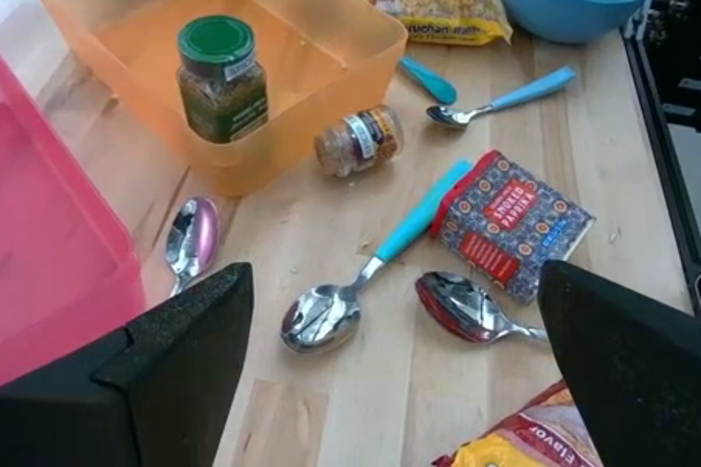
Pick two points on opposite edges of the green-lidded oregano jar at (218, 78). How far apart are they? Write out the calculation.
Real span ~ 5.0 cm
Edge pixels: (181, 88), (261, 68)
Span in the image = sqrt((261 - 181)**2 + (88 - 68)**2) = 82 px
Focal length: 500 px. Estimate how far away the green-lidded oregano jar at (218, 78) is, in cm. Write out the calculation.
Distance = focal length * real span / span in the image = 500 * 5.0 / 82 = 30.5 cm
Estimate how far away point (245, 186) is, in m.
0.348
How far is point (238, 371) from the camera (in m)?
0.096
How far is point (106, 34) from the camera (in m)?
0.449
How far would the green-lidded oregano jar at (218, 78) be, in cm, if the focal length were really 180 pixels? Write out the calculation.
Distance = focal length * real span / span in the image = 180 * 5.0 / 82 = 11.0 cm
